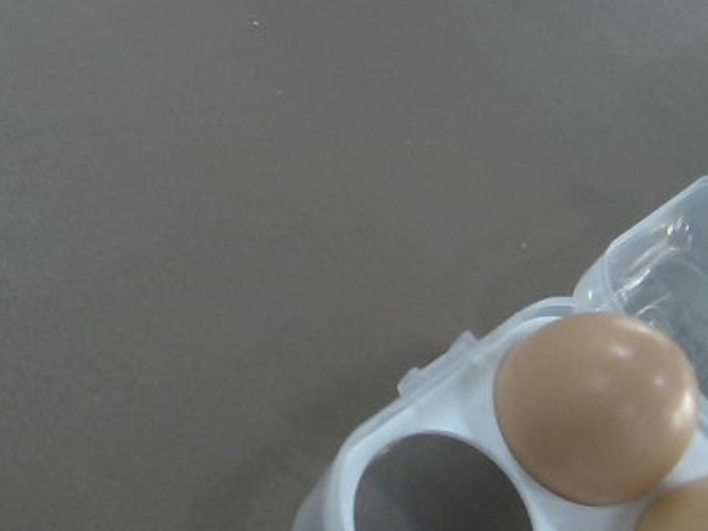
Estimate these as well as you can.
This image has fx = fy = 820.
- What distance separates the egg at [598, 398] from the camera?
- About 16.6 cm.
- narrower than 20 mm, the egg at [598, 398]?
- No
